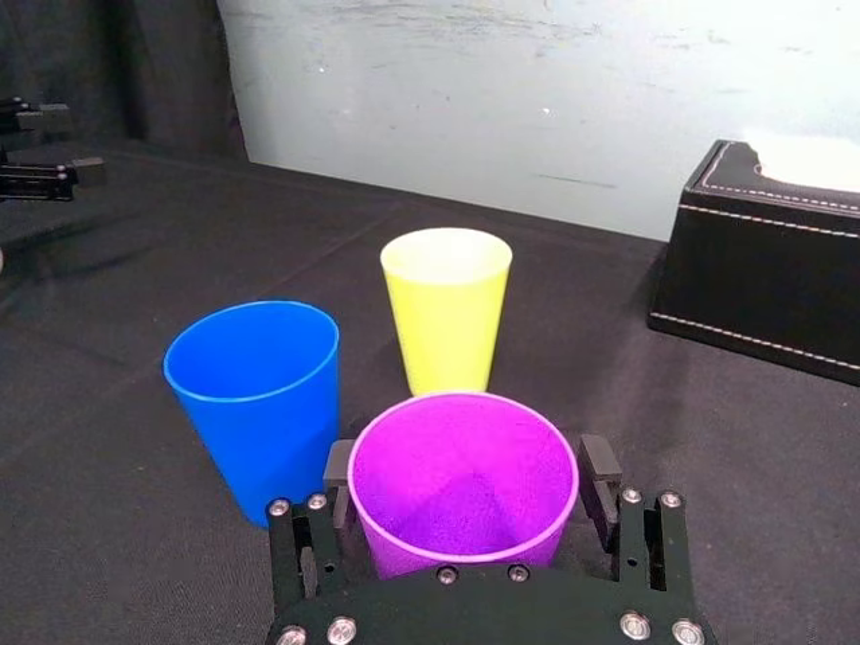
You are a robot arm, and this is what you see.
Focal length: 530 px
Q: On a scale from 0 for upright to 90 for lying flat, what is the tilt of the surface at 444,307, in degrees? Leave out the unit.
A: 5
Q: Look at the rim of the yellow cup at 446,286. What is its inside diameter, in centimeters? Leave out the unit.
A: 5.8
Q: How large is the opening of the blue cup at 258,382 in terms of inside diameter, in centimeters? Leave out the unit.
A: 6.1
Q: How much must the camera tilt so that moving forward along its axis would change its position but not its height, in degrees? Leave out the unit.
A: 33
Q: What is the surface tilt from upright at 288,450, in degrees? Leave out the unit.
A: 9
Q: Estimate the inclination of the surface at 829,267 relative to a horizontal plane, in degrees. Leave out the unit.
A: 88
